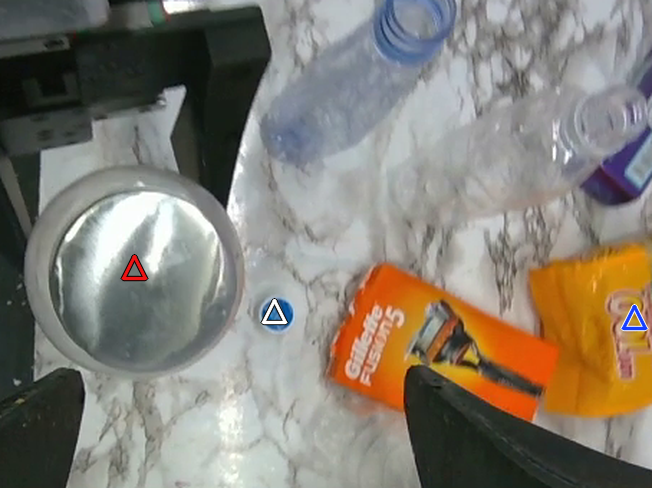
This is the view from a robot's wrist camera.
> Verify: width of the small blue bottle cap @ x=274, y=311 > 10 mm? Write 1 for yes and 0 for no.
1
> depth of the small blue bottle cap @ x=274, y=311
It's 426 mm away.
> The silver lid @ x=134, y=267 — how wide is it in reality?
About 67 mm across.
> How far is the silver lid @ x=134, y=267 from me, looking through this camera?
I'd estimate 158 mm.
